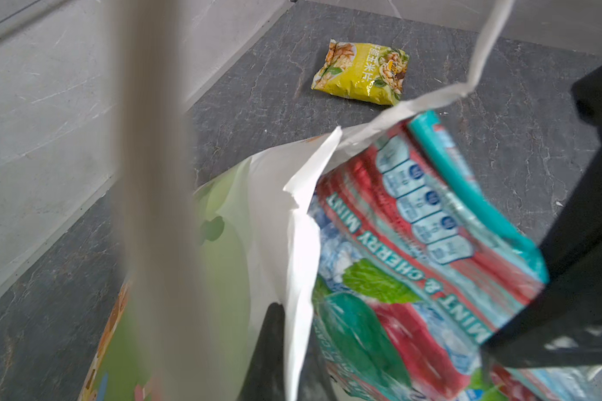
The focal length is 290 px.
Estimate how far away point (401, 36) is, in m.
0.577
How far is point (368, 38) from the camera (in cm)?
58.6
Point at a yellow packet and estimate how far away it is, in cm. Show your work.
Location: (362, 72)
Edges: (324, 64), (402, 79)
Size in the image = sqrt((402 - 324)^2 + (79 - 64)^2) = 79 px
Real size: about 13.0 cm
Depth = focal length * real size / size in the image = 290 * 13.0 / 79 = 47.7 cm
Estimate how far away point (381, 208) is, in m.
0.099
